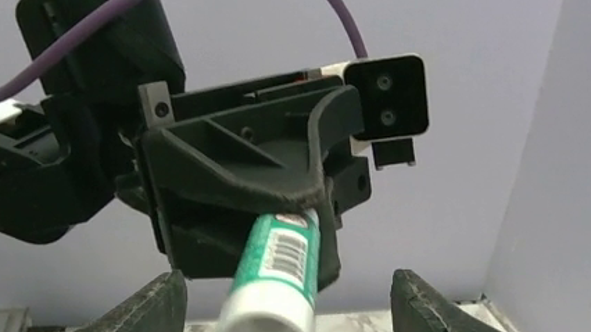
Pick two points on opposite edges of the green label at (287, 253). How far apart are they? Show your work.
Real size: about 1.8 cm
Opposite edges: (246, 246), (319, 259)
Size in pixels = sqrt((319 - 246)^2 + (259 - 246)^2) = 74 px
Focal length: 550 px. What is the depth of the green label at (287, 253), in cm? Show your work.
Distance = focal length * real size / size in pixels = 550 * 1.8 / 74 = 13.4 cm
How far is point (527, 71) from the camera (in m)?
0.802
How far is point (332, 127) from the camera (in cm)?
22.8
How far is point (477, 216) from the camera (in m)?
0.904
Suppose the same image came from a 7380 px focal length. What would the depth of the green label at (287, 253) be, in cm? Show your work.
Distance = focal length * real size / size in pixels = 7380 * 1.8 / 74 = 179.5 cm
